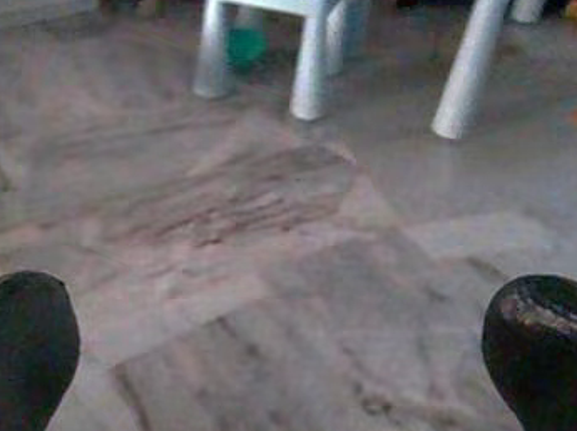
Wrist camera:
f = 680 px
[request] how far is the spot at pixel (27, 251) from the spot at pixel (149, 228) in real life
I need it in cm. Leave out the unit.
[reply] 23
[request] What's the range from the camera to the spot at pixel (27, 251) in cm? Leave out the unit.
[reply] 119
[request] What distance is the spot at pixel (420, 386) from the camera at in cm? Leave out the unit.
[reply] 104
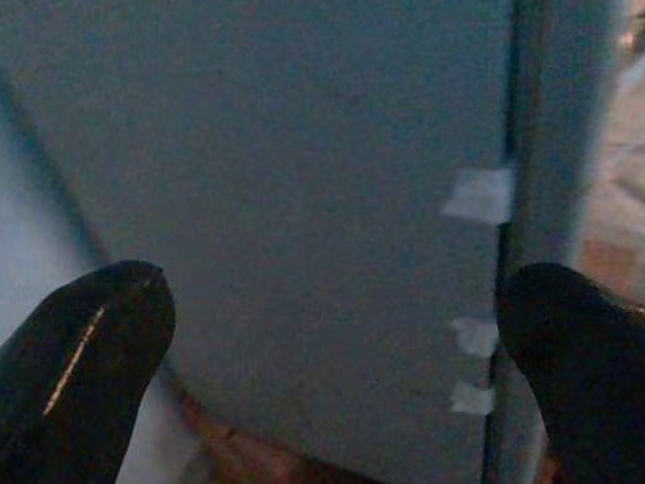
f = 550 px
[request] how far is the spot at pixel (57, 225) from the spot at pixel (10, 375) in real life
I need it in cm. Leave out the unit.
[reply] 58
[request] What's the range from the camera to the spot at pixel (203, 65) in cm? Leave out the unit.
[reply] 34
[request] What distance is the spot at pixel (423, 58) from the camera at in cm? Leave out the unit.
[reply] 27
